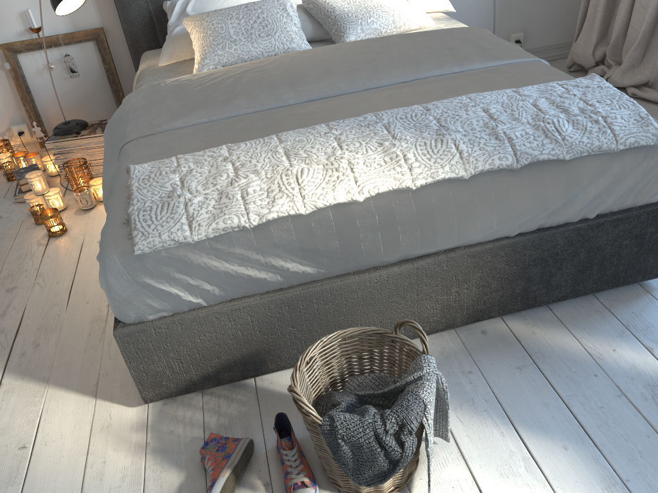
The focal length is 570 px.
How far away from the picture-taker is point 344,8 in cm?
252

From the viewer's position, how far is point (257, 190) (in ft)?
4.66

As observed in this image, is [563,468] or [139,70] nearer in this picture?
[563,468]

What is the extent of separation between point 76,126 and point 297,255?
2.03 m

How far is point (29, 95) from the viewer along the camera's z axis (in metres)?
3.09

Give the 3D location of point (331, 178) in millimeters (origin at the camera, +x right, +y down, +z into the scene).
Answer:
(7, -197, 1436)

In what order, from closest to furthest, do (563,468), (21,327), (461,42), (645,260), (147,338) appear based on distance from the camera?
(563,468) → (147,338) → (645,260) → (21,327) → (461,42)

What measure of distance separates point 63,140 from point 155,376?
1796 millimetres

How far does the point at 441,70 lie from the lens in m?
2.06

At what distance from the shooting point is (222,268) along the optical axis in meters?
1.41

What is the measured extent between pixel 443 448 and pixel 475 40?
163 cm

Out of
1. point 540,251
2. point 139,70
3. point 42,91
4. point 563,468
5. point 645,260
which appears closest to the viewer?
point 563,468

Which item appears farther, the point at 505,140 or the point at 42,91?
the point at 42,91

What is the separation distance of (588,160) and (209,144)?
1098 millimetres

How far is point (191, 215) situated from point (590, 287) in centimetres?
122

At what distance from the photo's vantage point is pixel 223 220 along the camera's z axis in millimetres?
1372

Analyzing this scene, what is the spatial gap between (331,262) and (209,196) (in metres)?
0.35

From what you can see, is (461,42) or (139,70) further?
(139,70)

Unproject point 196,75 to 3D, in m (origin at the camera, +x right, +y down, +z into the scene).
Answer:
(-0.54, -0.73, 2.30)

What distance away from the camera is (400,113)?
1646 millimetres

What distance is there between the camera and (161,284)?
141 centimetres

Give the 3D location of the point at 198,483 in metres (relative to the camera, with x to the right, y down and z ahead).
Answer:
(-0.33, 0.57, 1.42)

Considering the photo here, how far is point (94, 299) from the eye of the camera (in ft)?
6.92
